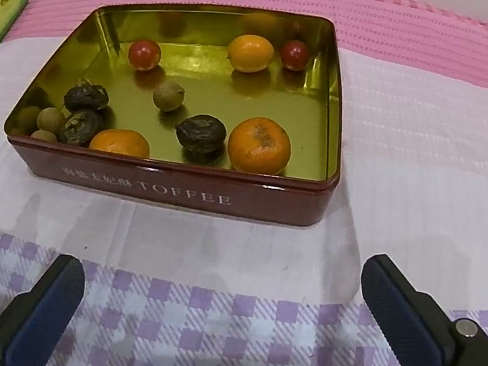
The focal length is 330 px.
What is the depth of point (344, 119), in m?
0.258
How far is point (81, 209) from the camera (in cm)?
22.3
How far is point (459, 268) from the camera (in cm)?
18.2
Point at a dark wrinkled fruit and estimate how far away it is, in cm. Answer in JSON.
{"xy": [202, 134], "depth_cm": 22.6}
